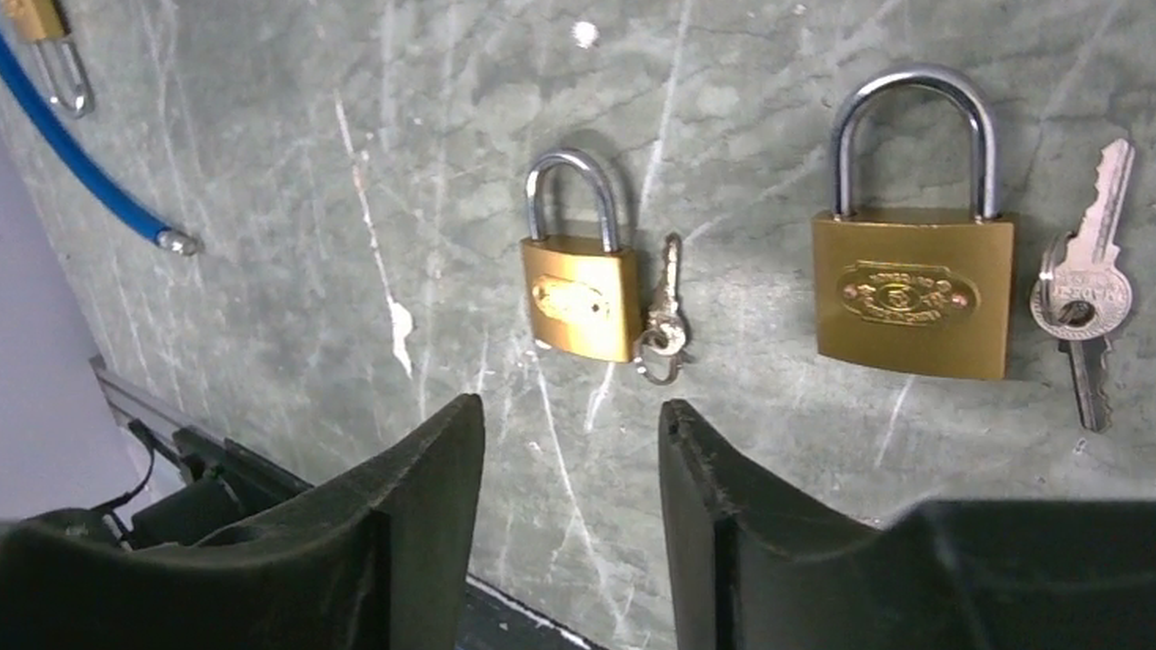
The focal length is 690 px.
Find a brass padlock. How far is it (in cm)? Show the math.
Position in the image: (914, 265)
Endpoints: (913, 66), (913, 372)
Apparent size = 372 − 66 = 306 px
Actual size ≈ 5.8 cm
Depth = focal length × actual size / apparent size = 690 × 5.8 / 306 = 13.1 cm
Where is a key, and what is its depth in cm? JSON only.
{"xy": [1090, 350], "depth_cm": 12.4}
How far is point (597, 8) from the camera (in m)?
0.163
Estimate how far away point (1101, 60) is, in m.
0.109
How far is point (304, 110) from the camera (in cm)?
25.9
